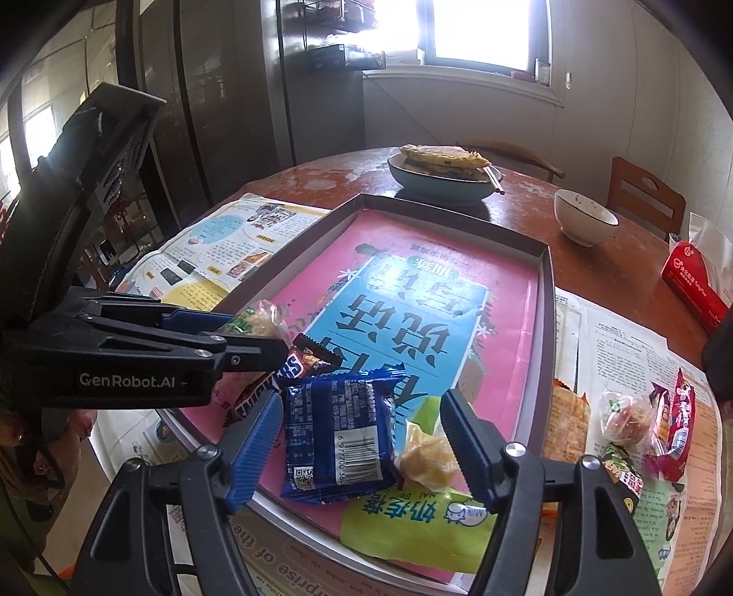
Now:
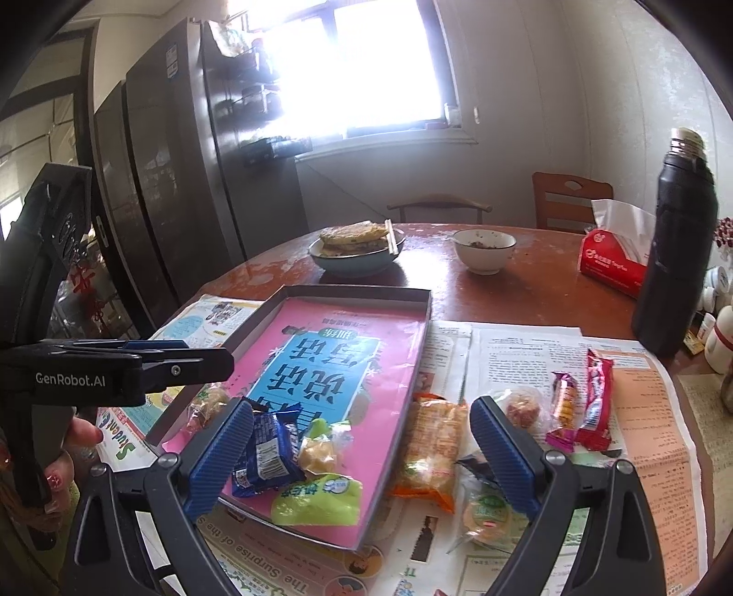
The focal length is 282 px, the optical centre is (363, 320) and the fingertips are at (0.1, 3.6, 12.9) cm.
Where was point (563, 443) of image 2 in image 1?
[654, 468]
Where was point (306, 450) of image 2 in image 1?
[420, 451]
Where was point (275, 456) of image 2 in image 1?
[372, 458]
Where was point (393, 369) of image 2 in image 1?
[508, 334]
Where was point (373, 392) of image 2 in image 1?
[487, 361]
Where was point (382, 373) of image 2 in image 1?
[496, 335]
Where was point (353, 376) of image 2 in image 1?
[460, 331]
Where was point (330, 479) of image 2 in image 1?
[456, 501]
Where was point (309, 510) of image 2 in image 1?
[420, 546]
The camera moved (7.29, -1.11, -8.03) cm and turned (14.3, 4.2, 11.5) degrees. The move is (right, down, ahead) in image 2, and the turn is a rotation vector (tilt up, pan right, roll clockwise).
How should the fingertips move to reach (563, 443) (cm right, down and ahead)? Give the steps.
In image 1: (654, 468)
Lens distortion: too large to triangulate
Estimated depth ≈ 17.1 cm
Right of the camera ≈ 16.4 cm
Down from the camera ≈ 10.1 cm
From the fingertips = (right, down, depth) − fingertips = (16.4, 10.1, 17.1) − (0.1, 3.6, 12.9) = (16.3, 6.5, 4.2) cm
Would closing now pinch that exact spot? no
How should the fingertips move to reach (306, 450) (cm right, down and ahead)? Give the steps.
In image 1: (420, 451)
Lens distortion: too large to triangulate
Estimated depth ≈ 18.1 cm
Right of the camera ≈ -4.0 cm
Down from the camera ≈ 9.2 cm
From the fingertips = (right, down, depth) − fingertips = (-4.0, 9.2, 18.1) − (0.1, 3.6, 12.9) = (-4.1, 5.6, 5.2) cm
Would closing now pinch that exact spot? no
